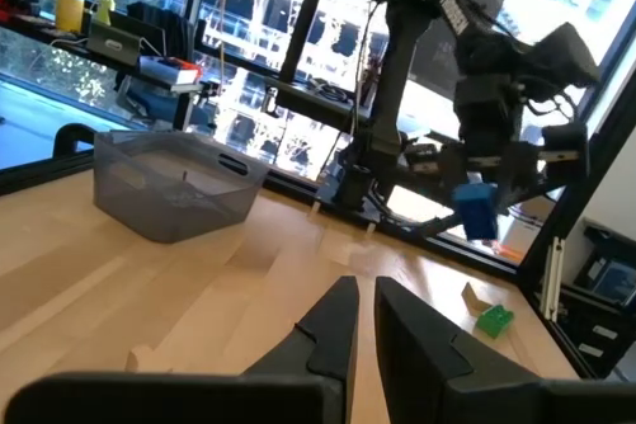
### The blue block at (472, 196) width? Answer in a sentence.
From the image, the width of the blue block at (472, 196) is estimated at 3.6 cm.

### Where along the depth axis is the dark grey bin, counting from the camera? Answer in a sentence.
Looking through the camera, the dark grey bin is about 45.7 cm away.

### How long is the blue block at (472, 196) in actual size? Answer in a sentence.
Judging from the image, the blue block at (472, 196) is about 5.5 cm long.

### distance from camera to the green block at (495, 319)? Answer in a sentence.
Looking through the camera, the green block at (495, 319) is about 58.6 cm away.

